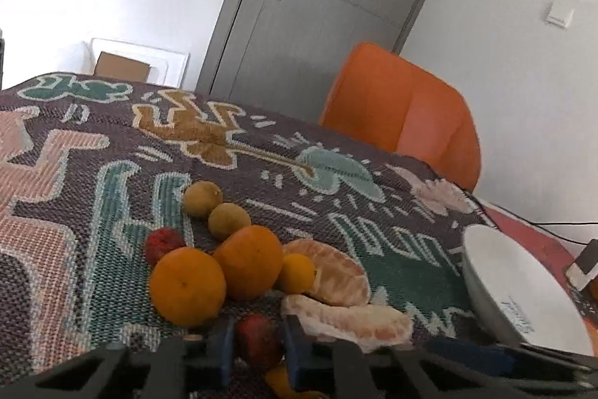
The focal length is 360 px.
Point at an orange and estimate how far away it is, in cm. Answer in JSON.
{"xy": [186, 285], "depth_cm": 16.5}
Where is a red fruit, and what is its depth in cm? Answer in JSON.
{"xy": [162, 241], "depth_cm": 19.2}
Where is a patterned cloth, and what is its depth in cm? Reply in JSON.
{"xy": [18, 222], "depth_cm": 18.1}
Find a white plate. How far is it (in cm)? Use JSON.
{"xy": [511, 291], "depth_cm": 33.0}
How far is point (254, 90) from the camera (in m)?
1.623
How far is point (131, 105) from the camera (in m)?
0.355
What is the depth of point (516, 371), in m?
0.164
